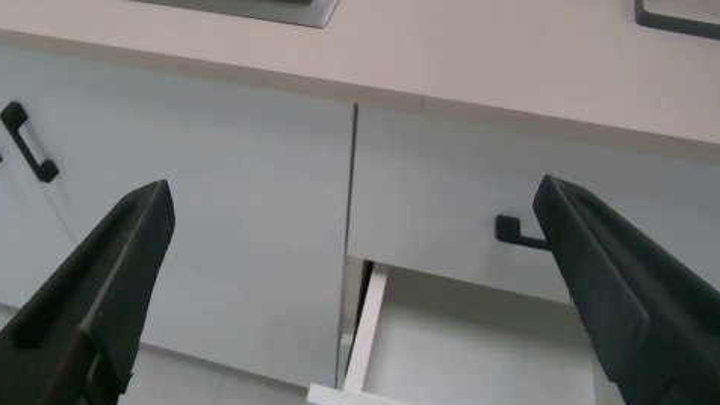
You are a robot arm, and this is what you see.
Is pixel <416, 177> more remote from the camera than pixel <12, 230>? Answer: No.
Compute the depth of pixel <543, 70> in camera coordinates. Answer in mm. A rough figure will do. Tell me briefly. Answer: 344 millimeters.
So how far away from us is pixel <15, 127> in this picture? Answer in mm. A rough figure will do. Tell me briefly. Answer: 428 millimeters.
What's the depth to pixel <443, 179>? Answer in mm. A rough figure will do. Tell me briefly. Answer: Somewhere near 391 millimeters.
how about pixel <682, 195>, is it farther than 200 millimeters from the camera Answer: Yes.
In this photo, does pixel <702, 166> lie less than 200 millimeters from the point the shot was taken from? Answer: No.
